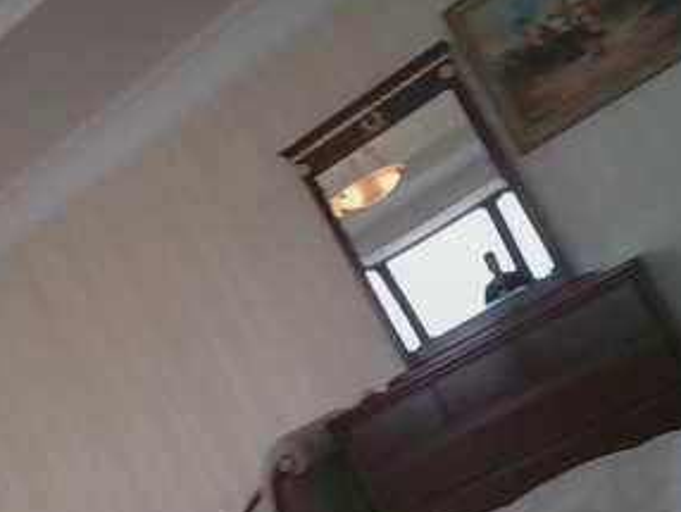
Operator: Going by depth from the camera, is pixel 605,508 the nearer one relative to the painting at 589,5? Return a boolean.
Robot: true
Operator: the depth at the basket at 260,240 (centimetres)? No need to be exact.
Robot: I can't see the basket here.
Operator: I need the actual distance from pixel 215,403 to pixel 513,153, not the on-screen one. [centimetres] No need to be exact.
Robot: Around 153 centimetres.
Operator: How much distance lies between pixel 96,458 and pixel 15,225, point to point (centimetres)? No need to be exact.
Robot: Looks like 110 centimetres.
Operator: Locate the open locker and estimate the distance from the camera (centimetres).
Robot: The camera can't see the open locker from here.
